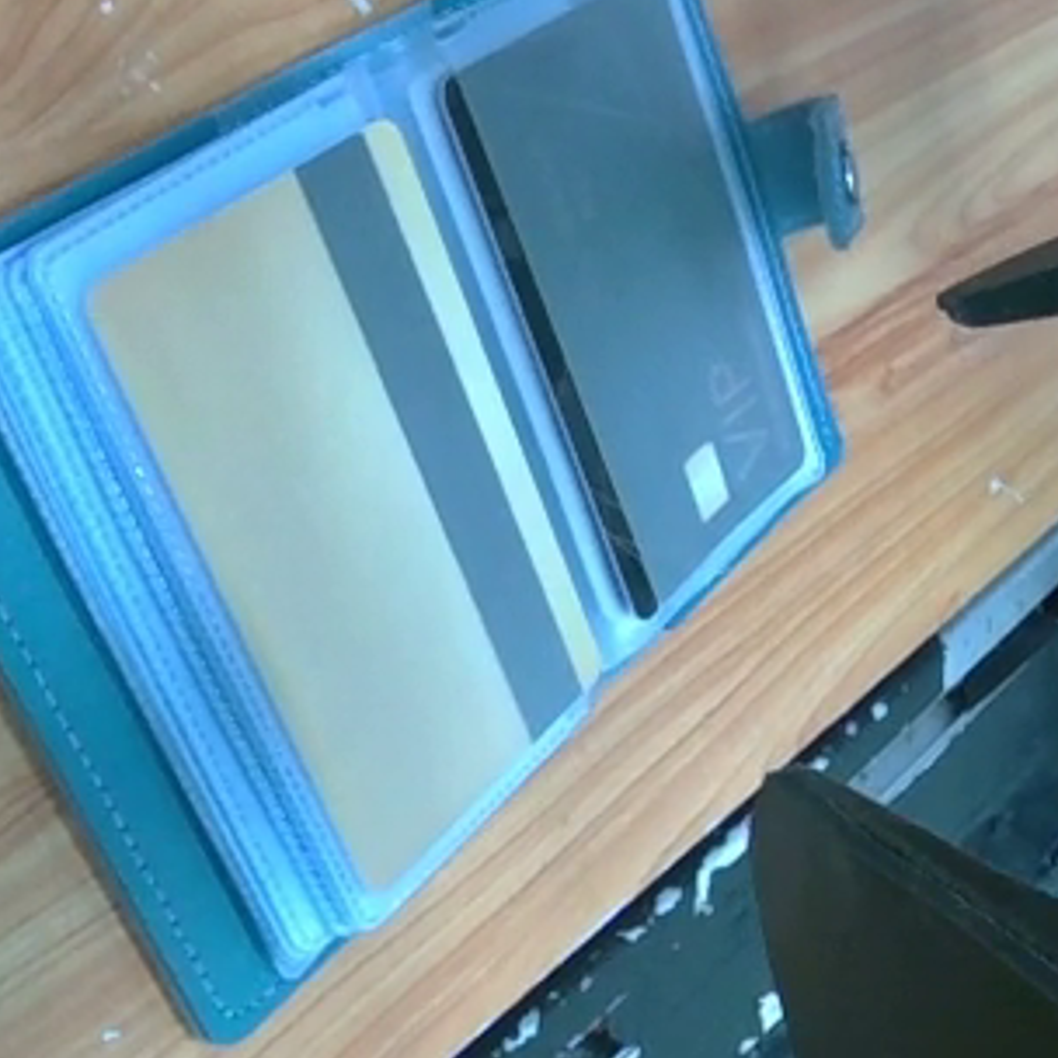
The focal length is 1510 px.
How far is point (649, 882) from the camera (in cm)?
25.2
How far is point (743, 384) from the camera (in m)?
0.245
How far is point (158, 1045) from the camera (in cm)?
19.1
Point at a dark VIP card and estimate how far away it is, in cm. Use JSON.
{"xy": [575, 113], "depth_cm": 21.6}
